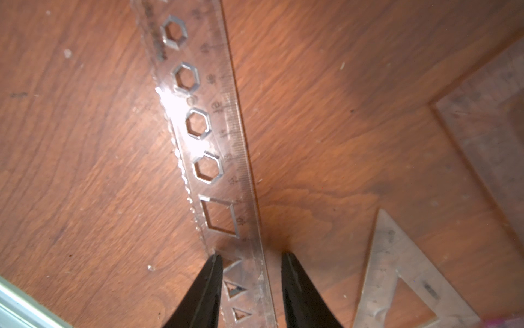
The off-center distance of the long stencil ruler at (182,26) from the gripper centerline is 1.1 inches left.
Seen from the wrist camera, the long stencil ruler at (182,26) sits off the gripper axis vertically, at 3.9 inches up.
